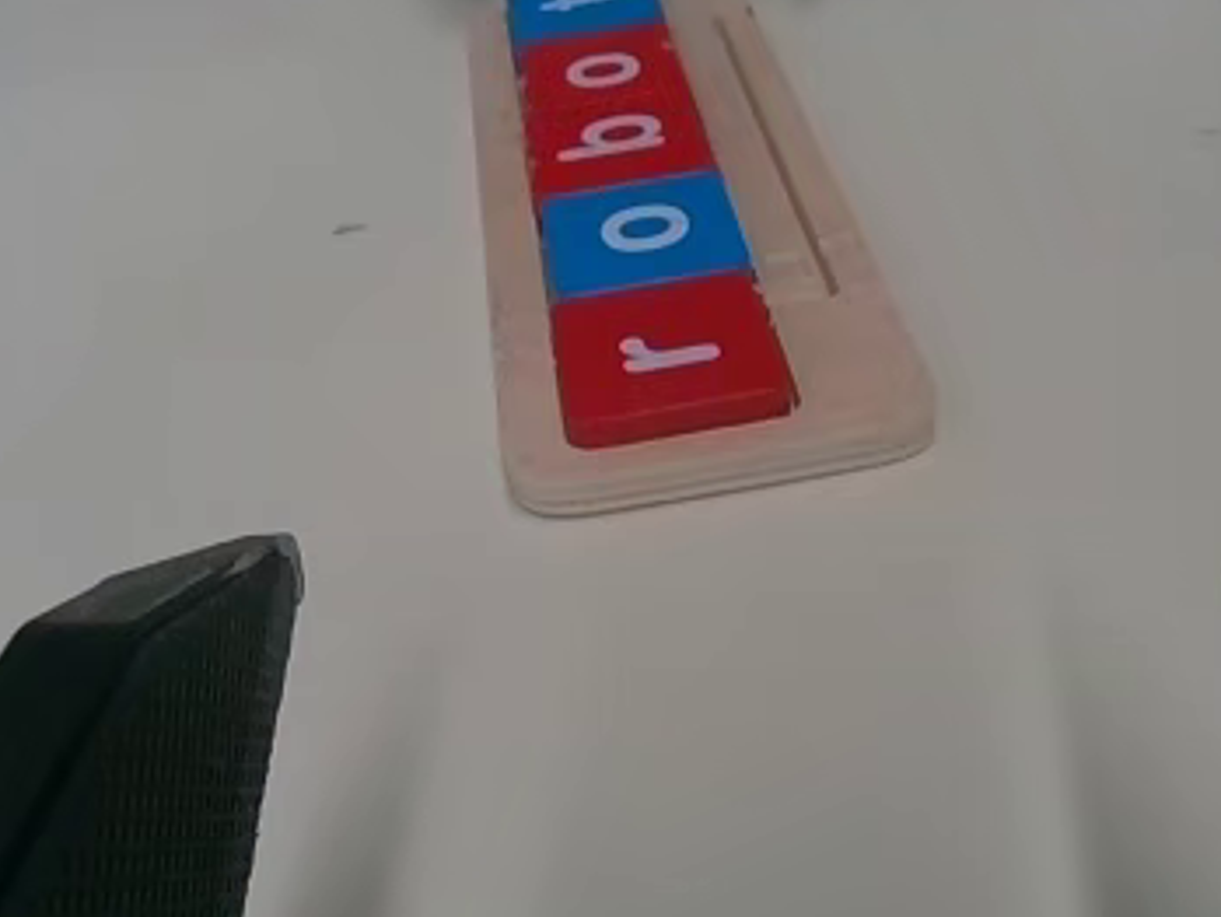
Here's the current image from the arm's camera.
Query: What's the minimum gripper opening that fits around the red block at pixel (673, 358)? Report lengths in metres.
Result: Approximately 0.033 m.
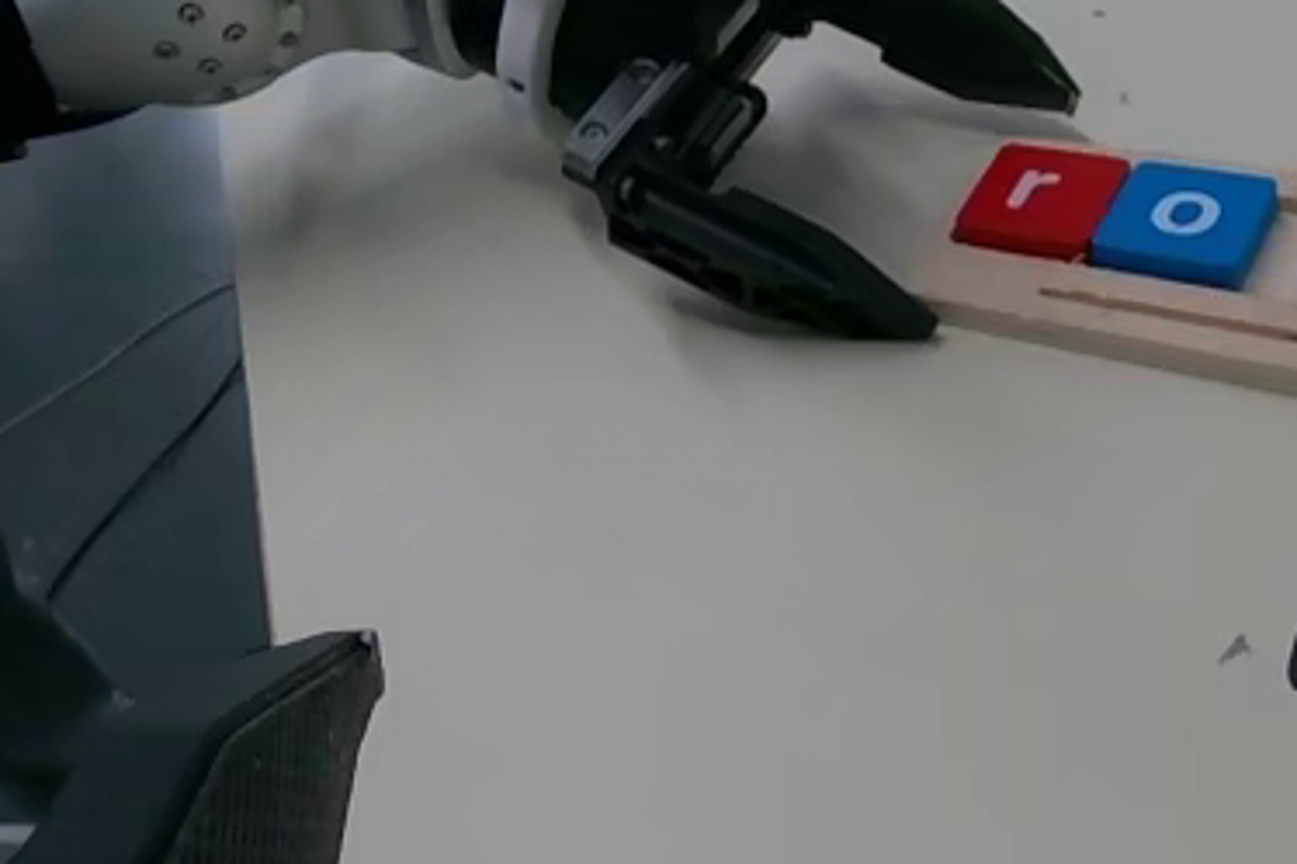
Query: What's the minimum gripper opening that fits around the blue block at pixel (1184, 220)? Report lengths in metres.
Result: Approximately 0.032 m.
